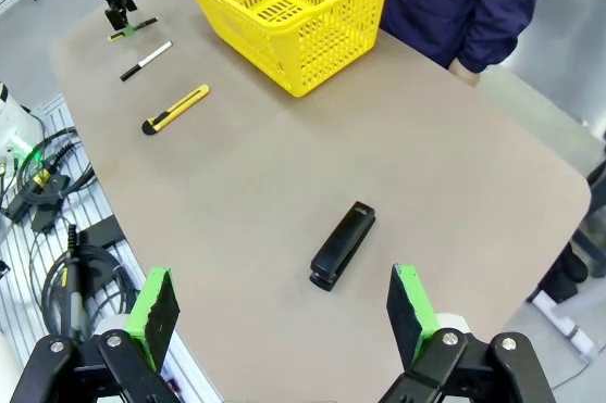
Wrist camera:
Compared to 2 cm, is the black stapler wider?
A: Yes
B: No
A: Yes

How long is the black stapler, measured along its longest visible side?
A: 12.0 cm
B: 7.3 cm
A: 12.0 cm

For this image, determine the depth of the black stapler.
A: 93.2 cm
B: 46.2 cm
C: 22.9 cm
B: 46.2 cm

